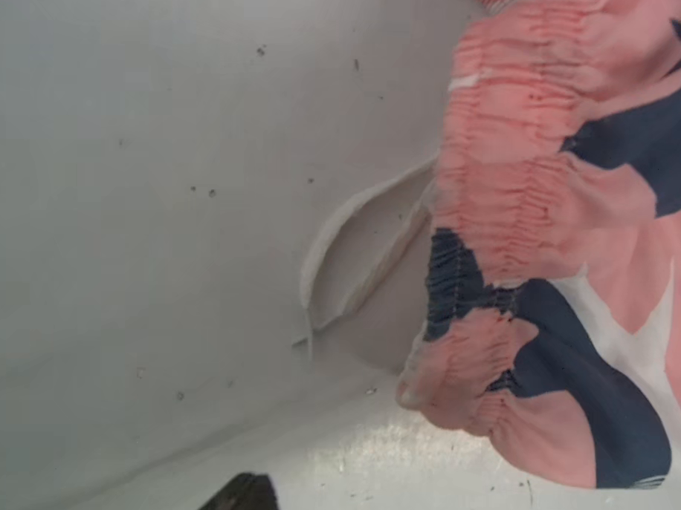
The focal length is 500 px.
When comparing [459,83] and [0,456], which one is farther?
[0,456]

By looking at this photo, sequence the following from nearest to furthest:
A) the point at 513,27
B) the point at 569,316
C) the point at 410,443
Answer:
the point at 513,27 < the point at 569,316 < the point at 410,443

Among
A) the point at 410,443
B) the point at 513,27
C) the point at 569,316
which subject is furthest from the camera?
the point at 410,443

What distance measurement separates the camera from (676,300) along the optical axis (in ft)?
0.450

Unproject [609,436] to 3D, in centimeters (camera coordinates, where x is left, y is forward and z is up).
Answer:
(-7.0, 12.3, -4.5)

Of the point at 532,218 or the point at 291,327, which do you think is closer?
the point at 532,218

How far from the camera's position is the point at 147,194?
13.6 centimetres

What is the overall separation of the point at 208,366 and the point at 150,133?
0.184 feet

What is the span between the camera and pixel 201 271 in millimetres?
140

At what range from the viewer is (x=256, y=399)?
14.6 centimetres

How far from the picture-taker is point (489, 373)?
12.0 cm

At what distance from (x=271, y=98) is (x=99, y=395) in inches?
3.09

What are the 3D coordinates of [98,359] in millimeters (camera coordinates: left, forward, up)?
(54, 140, -22)

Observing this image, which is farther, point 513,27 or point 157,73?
point 157,73

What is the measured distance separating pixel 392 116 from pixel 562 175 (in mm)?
56

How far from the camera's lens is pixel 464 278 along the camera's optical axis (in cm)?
10.8

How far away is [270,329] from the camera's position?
14.4 cm

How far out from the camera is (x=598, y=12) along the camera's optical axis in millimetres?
90

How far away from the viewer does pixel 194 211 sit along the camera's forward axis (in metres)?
0.138

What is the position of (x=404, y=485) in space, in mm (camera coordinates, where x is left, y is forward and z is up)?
(-20, 154, -63)

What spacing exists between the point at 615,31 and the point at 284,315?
10.5cm

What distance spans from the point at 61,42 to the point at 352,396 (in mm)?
108

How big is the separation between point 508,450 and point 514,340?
0.029 meters
